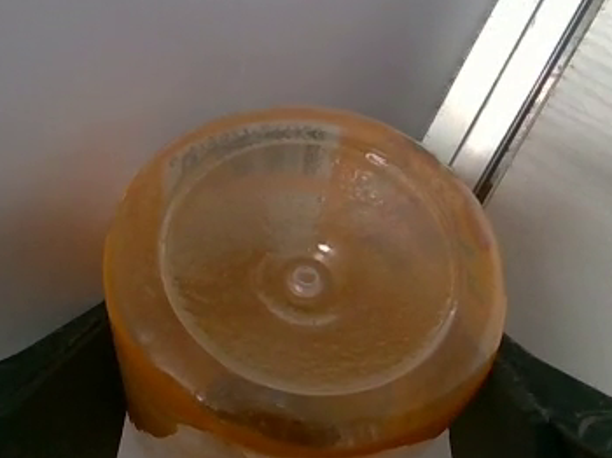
What is the depth value of the point at (207, 224) (mm)? Answer: It's 110 millimeters away.
How distant is the point at (296, 97) from the point at (207, 224) (mm)? Answer: Straight line: 46 millimeters.
How far is the point at (198, 453) from where the picture was taken (mm)? Answer: Roughly 105 millimeters from the viewpoint.
closer one? the point at (486, 30) / the point at (282, 343) Answer: Pretty sure it's the point at (282, 343).
How much farther away does the point at (125, 411) sit than the point at (413, 264) (mm)? Answer: 25 millimeters more distance.
How far is the point at (296, 97) from where the picture was taken (mm)? Answer: Roughly 145 millimeters.
what is distance between the point at (198, 453) and the point at (486, 30)
(Unit: mm) Answer: approx 114 millimeters
